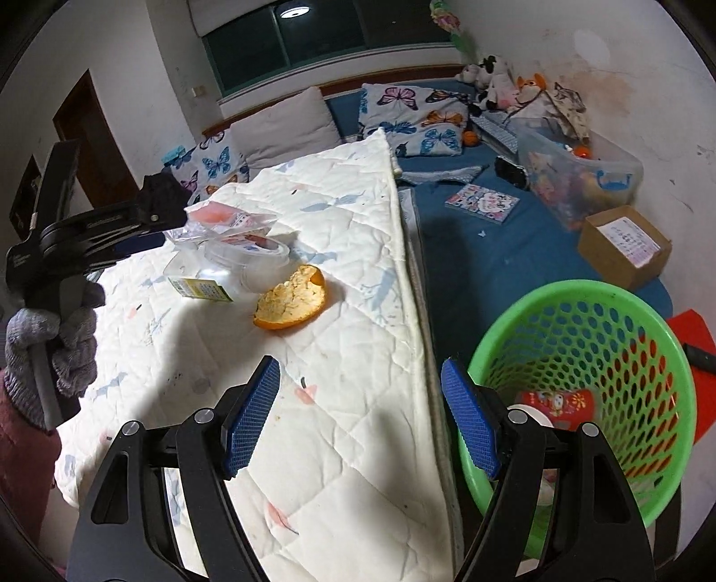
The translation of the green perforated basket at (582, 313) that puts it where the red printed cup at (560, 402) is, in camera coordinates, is 1 cm to the left, 11 cm down and 1 cm forward.
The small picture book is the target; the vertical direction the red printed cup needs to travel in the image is up.
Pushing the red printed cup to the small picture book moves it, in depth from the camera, farther
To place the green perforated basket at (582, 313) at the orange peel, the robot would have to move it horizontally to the left in the image.
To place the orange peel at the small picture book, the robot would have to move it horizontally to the right in the image.
